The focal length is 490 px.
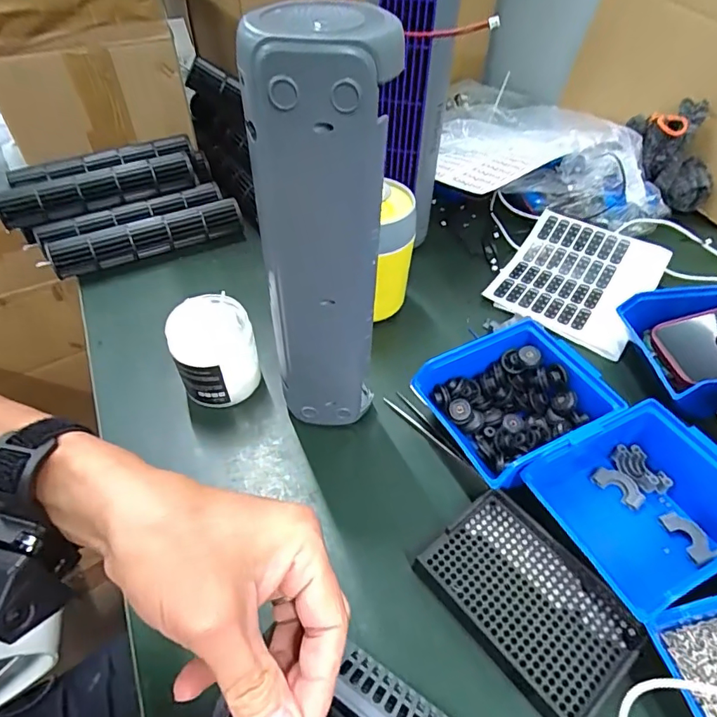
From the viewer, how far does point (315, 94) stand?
24.3 centimetres

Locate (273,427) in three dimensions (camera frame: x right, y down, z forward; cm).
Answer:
(-8.0, 6.5, 45.8)

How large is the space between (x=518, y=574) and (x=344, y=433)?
0.186m

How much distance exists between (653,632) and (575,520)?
0.091 metres

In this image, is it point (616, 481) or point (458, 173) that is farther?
point (458, 173)

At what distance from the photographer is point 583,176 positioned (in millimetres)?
623

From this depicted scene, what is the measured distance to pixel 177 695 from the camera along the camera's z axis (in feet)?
0.716

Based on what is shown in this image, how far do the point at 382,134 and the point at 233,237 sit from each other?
0.419 metres

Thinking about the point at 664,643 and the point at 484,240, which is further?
the point at 484,240

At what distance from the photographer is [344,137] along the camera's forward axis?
0.261m

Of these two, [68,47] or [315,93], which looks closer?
[315,93]

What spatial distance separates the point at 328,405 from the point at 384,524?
10.9cm

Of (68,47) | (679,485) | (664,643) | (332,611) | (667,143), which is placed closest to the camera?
(332,611)

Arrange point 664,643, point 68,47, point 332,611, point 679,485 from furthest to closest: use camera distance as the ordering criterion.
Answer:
point 68,47, point 679,485, point 664,643, point 332,611

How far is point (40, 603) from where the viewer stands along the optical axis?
0.219 metres

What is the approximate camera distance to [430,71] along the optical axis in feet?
1.550

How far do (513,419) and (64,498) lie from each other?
352 mm

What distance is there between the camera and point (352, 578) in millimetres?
373

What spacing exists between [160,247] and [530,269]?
464 millimetres

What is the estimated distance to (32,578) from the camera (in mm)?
218

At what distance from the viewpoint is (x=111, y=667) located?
449 mm

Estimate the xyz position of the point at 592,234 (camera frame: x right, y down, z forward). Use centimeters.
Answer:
(29.6, -15.7, 62.5)

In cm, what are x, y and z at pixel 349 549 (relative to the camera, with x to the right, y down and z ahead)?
(-0.7, 15.3, 39.2)
